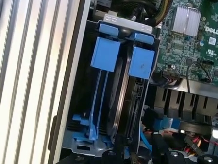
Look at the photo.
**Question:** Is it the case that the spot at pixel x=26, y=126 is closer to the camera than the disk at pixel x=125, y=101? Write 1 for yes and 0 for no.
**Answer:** 0

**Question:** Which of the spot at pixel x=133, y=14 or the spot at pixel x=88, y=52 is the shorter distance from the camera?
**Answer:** The spot at pixel x=88, y=52

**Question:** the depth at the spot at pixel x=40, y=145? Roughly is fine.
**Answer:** 33 cm

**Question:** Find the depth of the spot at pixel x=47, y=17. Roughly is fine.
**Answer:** 31 cm

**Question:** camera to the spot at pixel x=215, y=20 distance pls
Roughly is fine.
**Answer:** 32 cm

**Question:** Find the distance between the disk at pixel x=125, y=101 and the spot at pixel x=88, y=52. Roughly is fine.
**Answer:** 6 cm

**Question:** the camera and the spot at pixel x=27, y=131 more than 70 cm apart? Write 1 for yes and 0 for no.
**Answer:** 0

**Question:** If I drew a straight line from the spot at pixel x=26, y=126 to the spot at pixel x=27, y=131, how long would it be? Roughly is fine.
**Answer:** 1 cm

